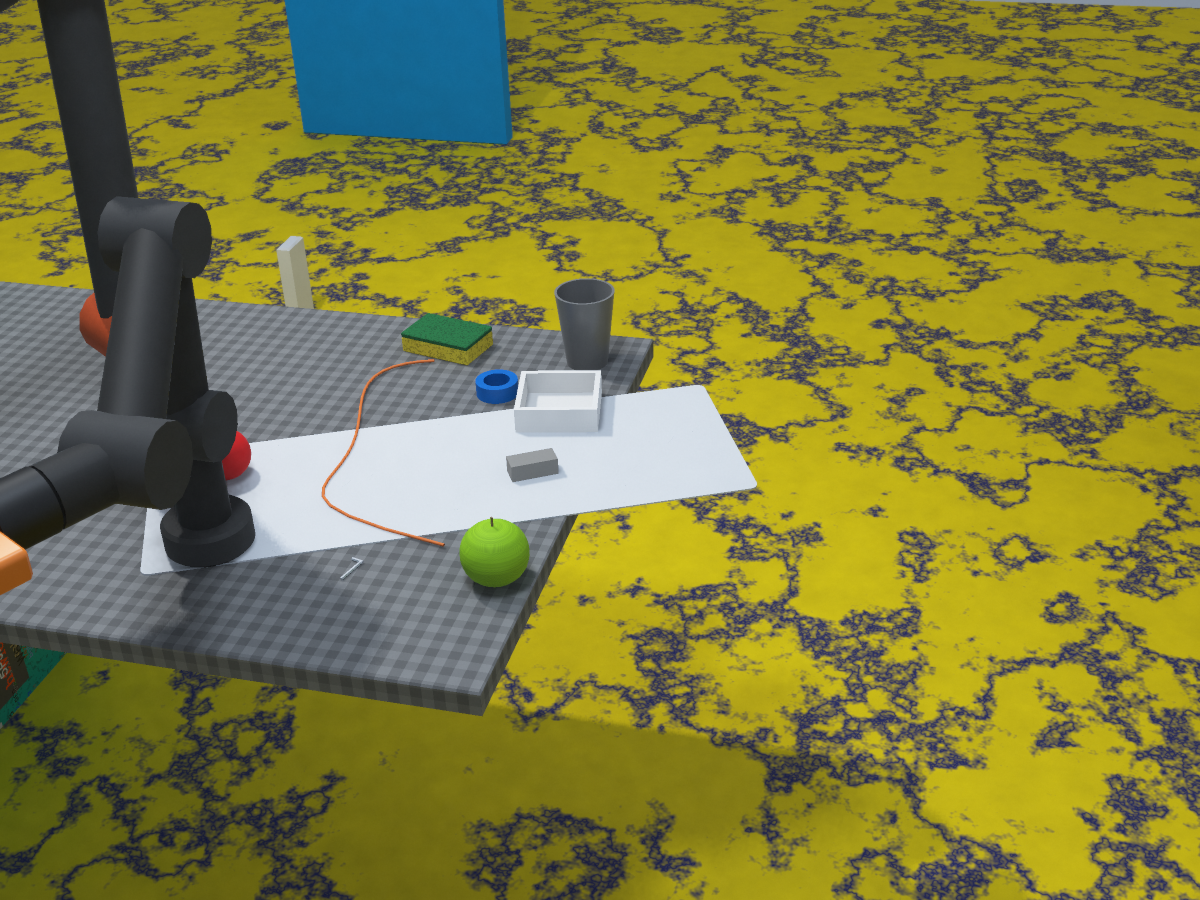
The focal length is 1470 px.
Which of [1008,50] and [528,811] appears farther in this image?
[1008,50]

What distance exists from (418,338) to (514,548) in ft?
1.70

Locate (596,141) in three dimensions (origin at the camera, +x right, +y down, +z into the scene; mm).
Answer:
(-10, -921, 4377)

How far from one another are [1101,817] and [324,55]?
326.5 centimetres

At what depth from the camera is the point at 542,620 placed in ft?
7.98

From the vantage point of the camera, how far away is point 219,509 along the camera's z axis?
1.48 meters

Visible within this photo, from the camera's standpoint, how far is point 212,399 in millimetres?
1414

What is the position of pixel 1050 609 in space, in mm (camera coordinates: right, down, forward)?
(740, 262, 2410)

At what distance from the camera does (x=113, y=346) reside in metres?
1.21

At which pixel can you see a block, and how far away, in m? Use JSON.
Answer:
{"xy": [532, 465], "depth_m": 1.596}

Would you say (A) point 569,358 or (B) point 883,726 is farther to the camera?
(B) point 883,726

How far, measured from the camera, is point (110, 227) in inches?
52.30

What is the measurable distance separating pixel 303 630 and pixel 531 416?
407 millimetres

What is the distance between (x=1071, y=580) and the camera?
2.48 metres

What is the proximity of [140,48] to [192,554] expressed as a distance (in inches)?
173.44

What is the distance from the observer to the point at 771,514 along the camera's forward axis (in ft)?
8.77

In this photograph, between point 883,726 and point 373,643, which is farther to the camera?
point 883,726

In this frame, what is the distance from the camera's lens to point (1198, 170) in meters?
4.02
